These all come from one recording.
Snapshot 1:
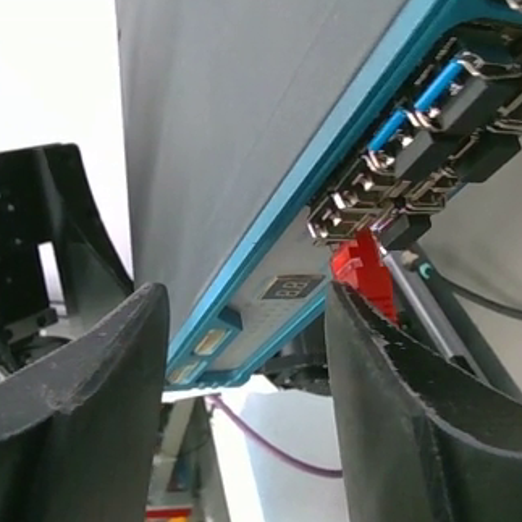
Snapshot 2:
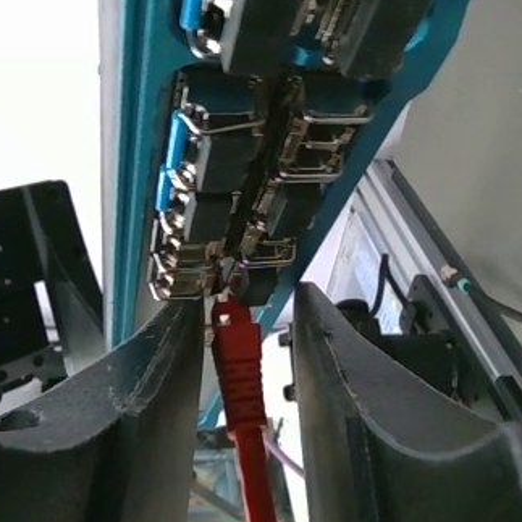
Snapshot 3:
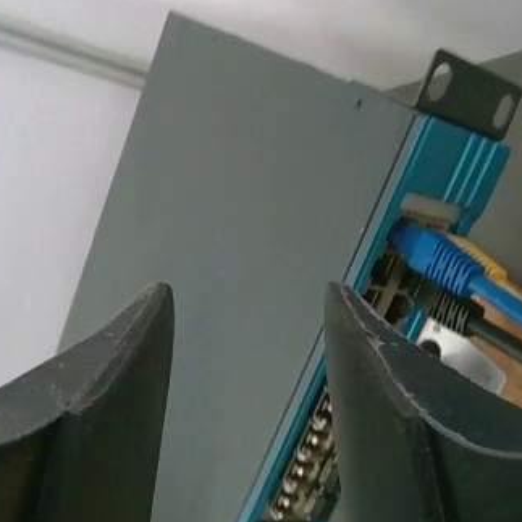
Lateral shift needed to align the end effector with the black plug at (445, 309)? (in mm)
Right 63 millimeters

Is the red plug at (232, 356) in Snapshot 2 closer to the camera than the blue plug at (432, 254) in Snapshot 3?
Yes

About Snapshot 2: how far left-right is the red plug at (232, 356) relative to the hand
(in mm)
Left 3 millimeters

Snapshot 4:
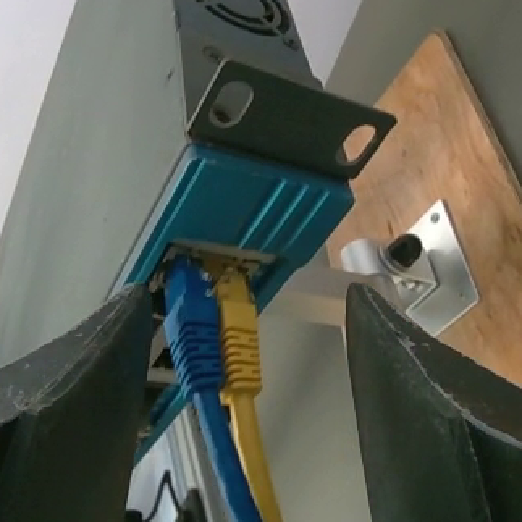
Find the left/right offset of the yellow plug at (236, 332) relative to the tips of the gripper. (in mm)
Left 3 millimeters

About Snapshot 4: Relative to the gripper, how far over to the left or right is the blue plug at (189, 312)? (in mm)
Left 14 millimeters

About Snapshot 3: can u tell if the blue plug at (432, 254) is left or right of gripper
Right

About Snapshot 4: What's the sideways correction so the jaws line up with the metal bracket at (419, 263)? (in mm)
Right 125 millimeters

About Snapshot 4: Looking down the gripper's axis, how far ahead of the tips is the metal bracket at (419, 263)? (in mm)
~200 millimeters

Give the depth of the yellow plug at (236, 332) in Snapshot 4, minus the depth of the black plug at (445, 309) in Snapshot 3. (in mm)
-54 millimeters

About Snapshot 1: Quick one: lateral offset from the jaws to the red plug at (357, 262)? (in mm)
Right 26 millimeters

